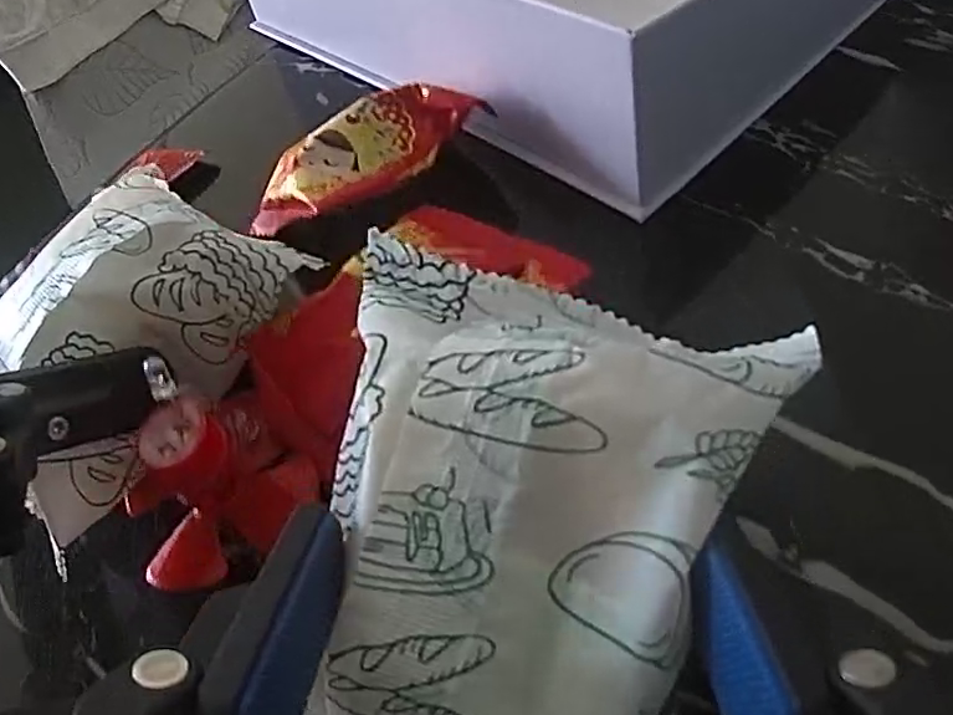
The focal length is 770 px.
Question: If the items were numbered upward starting from the bottom of the picture, which of the white packet at (541,464) or the red sachet at (368,149) gets the smaller number?
A. the red sachet B. the white packet
Answer: B

Question: If the red sachet at (368,149) were nudged slightly to the right from the camera's view, would the red sachet at (368,149) and the white packet at (541,464) end up further apart or closer together?
A. further apart B. closer together
Answer: B

Question: Which way would you flick the red sachet at (368,149), left or right from the camera's view, to widen its gap to the white packet at (541,464)?
A. right B. left
Answer: B

